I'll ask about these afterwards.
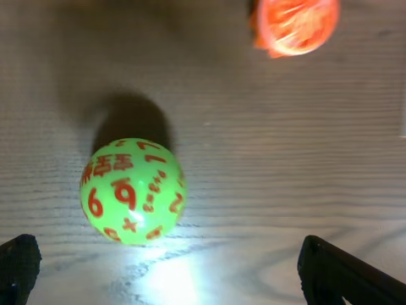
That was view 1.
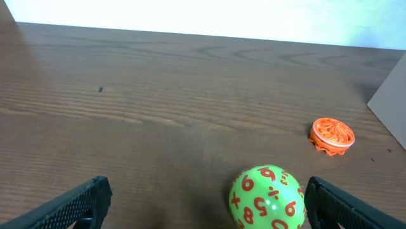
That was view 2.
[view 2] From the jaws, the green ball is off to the right as seen in the photo.
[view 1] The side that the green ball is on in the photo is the left.
